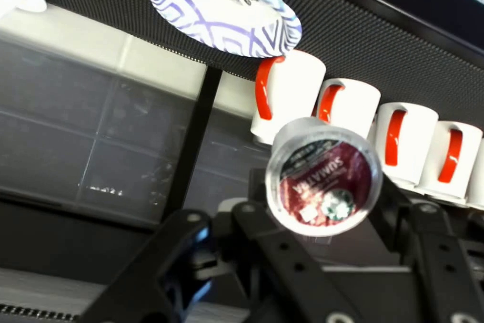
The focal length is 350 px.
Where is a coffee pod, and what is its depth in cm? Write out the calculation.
Location: (324, 182)
Endpoints: (268, 163), (378, 199)
Span in the image = √((378 − 268)² + (199 − 163)²) = 116 px
Real span ≈ 4.8 cm
Depth = focal length × real span / span in the image = 350 × 4.8 / 116 = 14.5 cm
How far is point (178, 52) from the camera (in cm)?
55.5
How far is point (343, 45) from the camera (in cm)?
39.4
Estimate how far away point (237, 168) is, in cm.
60.3
